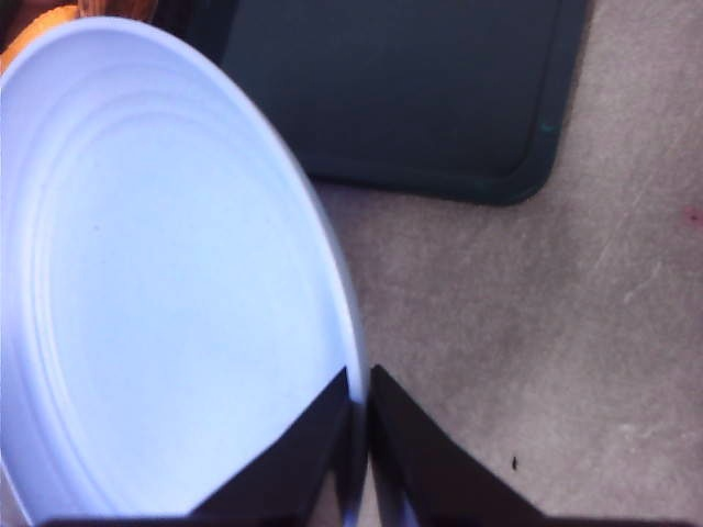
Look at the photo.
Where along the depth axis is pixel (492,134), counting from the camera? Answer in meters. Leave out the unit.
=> 0.253
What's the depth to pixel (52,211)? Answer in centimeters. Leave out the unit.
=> 18.9
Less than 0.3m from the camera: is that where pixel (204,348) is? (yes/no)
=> Yes
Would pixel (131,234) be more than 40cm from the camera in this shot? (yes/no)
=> No
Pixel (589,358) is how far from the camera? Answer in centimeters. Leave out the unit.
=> 22.1
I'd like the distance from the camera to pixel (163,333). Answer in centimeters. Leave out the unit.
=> 17.2
